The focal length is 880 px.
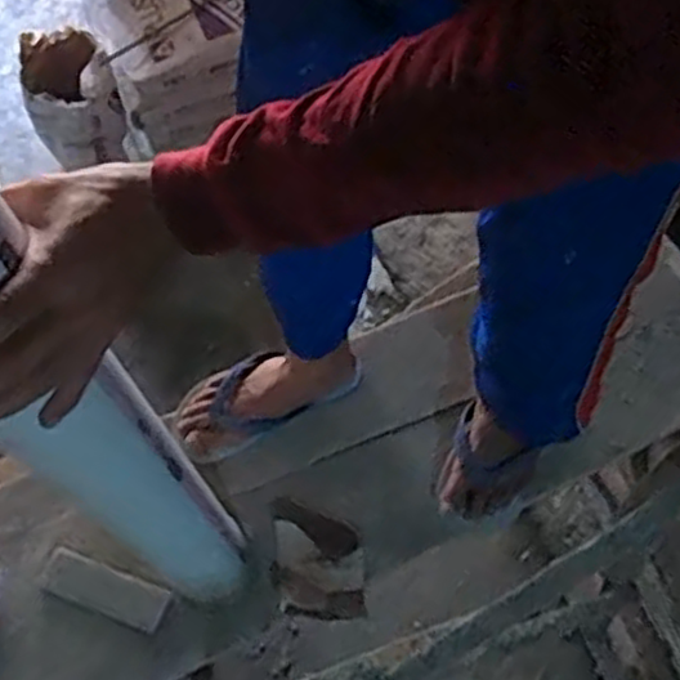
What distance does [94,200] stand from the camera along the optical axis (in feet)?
1.442

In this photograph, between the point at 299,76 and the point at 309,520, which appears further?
the point at 309,520

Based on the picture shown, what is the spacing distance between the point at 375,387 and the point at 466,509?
0.201m

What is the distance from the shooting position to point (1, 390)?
43.2cm

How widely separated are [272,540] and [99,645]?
0.744 feet

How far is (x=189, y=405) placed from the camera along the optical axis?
114.9 cm

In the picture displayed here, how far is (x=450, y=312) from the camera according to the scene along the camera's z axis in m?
1.203

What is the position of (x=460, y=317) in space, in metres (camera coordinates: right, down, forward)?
(0.165, -0.031, 1.197)

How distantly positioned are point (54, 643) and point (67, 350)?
72.5 cm

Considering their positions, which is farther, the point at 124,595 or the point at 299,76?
the point at 124,595

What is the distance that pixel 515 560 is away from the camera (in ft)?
8.426

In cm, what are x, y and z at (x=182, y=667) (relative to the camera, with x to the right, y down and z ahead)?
(-18.0, 37.4, 105.1)

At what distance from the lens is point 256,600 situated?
1.074 meters

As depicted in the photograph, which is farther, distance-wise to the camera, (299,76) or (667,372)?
(667,372)

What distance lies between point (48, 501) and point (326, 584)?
0.351m

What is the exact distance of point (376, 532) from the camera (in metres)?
1.102

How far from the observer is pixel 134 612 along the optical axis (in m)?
1.075

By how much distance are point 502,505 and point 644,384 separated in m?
0.269

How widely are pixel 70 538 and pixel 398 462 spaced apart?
413 mm

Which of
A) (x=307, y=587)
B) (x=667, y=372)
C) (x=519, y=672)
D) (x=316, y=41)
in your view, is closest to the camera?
(x=316, y=41)

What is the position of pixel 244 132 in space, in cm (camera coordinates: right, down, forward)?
(-4.8, -10.4, 43.4)

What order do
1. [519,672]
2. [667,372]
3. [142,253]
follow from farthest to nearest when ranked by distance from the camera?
[519,672]
[667,372]
[142,253]

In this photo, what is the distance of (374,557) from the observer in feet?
3.565
